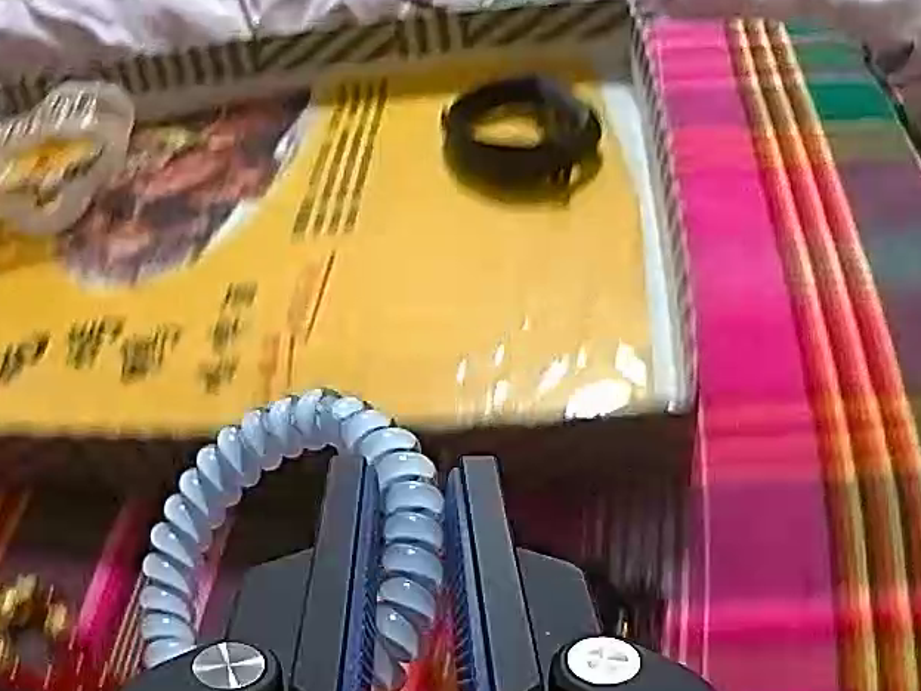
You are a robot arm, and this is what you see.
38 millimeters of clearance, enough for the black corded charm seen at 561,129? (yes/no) No
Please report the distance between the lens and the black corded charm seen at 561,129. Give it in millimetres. About 352 millimeters
